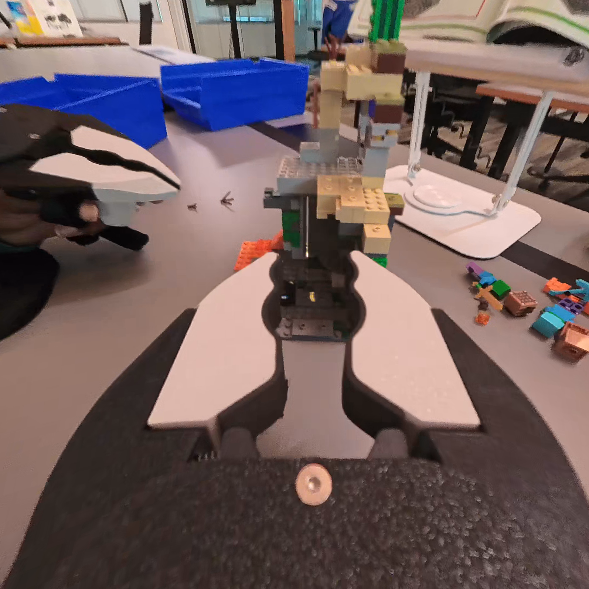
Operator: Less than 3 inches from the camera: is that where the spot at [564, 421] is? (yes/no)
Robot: no
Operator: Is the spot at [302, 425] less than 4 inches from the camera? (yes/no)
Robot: no
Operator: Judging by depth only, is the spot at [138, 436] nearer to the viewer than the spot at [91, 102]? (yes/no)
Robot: yes
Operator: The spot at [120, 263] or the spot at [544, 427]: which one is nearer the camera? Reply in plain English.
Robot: The spot at [544, 427] is closest.
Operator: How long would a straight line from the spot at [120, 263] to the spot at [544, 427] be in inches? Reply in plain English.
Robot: About 13.6 inches.
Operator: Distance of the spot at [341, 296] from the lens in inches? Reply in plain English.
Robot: Roughly 10.3 inches.
